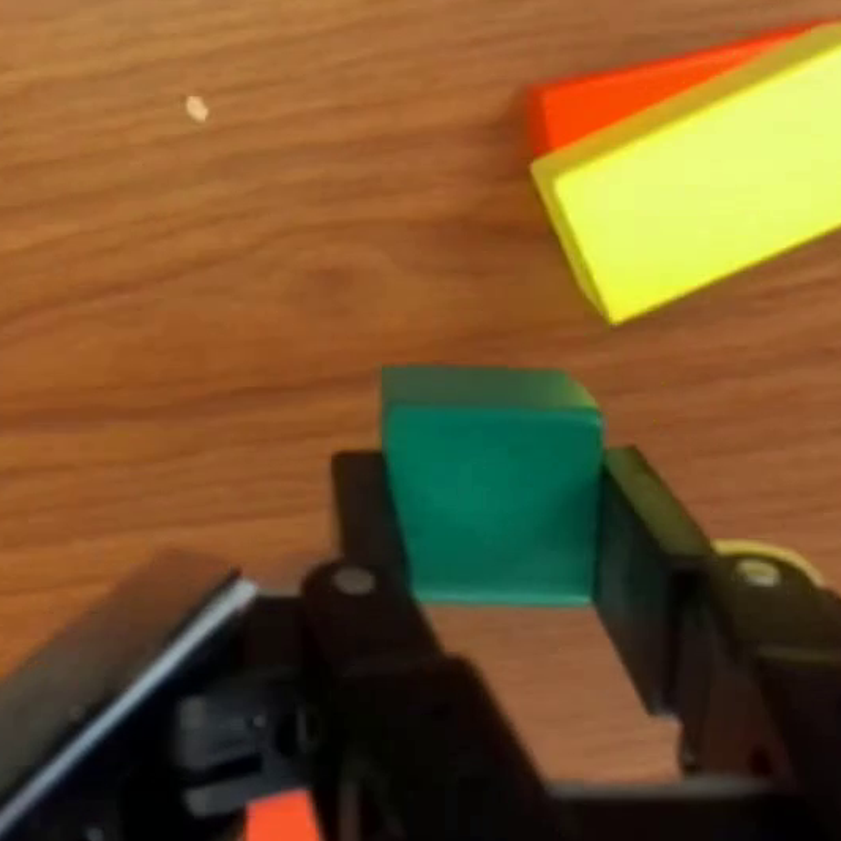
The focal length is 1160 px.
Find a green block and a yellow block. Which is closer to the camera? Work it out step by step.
Green block: at (491, 428), depth ≈ 16.3 cm
Yellow block: at (786, 149), depth ≈ 19.1 cm
Depths: 16.3 < 19.1
Answer: green block
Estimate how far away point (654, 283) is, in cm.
19.8
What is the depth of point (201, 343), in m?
0.274
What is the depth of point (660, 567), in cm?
13.8
